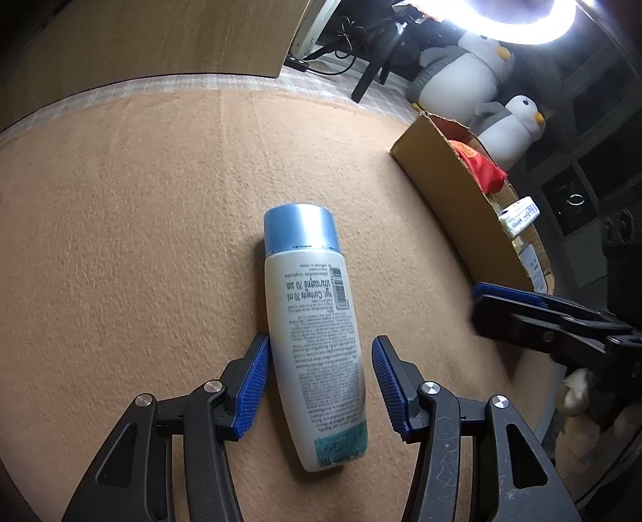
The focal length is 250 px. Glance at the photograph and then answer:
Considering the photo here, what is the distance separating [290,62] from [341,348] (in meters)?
0.379

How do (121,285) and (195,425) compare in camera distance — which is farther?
(121,285)

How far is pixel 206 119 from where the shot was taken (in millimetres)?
165

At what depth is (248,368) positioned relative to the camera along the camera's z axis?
0.288ft

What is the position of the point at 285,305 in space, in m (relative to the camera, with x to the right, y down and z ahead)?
(-0.017, 0.015, 0.114)

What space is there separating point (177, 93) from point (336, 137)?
0.171 m

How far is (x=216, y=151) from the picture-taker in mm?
157

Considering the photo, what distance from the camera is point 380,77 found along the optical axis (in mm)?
371

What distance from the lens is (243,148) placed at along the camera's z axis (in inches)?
6.65

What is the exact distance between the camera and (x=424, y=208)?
0.784 feet

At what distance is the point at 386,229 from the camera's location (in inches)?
7.83

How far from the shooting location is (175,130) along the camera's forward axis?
0.488ft

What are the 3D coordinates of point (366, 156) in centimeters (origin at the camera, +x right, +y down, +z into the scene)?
(4.5, -12.0, 23.0)

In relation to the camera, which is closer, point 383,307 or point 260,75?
point 383,307

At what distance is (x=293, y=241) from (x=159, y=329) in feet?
0.275

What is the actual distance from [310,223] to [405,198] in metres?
0.143

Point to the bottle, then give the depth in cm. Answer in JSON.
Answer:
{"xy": [313, 341], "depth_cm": 10.9}

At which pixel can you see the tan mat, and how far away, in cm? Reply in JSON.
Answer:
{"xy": [120, 240], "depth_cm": 10.8}

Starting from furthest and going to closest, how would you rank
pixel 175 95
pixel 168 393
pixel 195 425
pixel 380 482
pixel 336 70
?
pixel 336 70 > pixel 175 95 > pixel 380 482 > pixel 168 393 > pixel 195 425
